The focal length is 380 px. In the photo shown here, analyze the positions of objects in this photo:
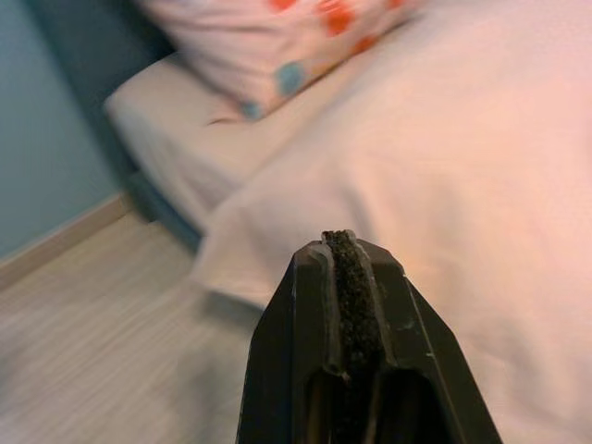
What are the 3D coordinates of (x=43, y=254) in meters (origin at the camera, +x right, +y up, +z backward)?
(-0.623, -0.088, -0.907)

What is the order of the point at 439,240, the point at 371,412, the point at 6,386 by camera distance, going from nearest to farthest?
the point at 371,412
the point at 439,240
the point at 6,386

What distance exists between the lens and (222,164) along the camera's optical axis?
1.847ft

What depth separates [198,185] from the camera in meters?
0.619

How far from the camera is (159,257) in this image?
37.44 inches

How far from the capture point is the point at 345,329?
2.58 inches

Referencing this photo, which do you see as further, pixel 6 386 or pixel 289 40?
pixel 6 386

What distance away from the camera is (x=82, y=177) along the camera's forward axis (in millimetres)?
880

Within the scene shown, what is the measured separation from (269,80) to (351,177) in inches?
12.57

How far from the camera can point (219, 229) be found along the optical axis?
16.30 inches

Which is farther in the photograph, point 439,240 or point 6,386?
point 6,386

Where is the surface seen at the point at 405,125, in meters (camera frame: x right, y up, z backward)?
(0.099, 0.087, -0.354)

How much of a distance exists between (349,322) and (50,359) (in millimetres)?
976

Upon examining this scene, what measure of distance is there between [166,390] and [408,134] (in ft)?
2.452

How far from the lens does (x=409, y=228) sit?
32.1cm

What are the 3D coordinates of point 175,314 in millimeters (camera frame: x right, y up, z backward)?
(-290, -224, -876)

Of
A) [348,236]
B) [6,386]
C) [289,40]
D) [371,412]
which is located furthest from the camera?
[6,386]

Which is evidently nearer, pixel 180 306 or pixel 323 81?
pixel 323 81

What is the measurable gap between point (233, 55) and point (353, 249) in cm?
58.4

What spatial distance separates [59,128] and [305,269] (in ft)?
2.992

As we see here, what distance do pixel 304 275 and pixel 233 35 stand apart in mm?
599

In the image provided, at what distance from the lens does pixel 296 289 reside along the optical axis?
7.4 cm

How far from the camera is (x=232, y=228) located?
40.8 cm
